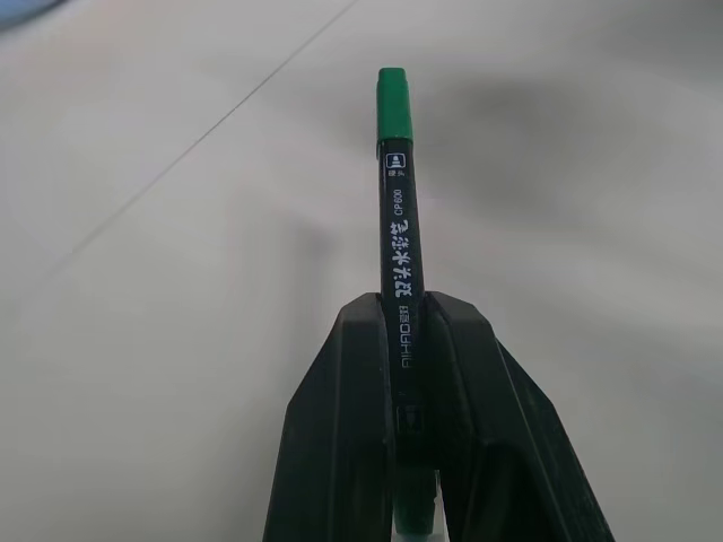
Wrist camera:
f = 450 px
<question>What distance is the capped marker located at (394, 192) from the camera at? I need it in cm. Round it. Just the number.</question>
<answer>11</answer>
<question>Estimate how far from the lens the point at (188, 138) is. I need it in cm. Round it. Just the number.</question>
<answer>25</answer>
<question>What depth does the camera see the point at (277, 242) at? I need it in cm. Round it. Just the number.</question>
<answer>20</answer>
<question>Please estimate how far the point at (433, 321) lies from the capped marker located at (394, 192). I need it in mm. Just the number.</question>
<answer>38</answer>
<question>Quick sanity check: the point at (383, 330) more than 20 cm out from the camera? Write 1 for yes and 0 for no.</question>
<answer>0</answer>
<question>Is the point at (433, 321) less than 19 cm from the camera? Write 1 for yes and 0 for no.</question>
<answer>1</answer>
